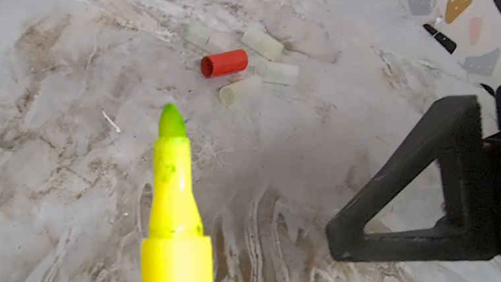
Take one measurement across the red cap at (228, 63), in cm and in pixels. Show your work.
True size ≈ 4.0 cm
Opposite edges: (200, 69), (248, 59)
Apparent size = √((248 - 200)² + (69 - 59)²) = 49 px
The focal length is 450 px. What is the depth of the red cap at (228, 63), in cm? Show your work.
Distance = focal length · true size / apparent size = 450 · 4.0 / 49 = 36.7 cm
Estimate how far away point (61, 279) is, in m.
0.222
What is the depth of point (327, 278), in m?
0.291
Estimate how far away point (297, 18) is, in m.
0.455
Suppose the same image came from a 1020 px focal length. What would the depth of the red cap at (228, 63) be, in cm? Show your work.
Distance = focal length · true size / apparent size = 1020 · 4.0 / 49 = 83.3 cm
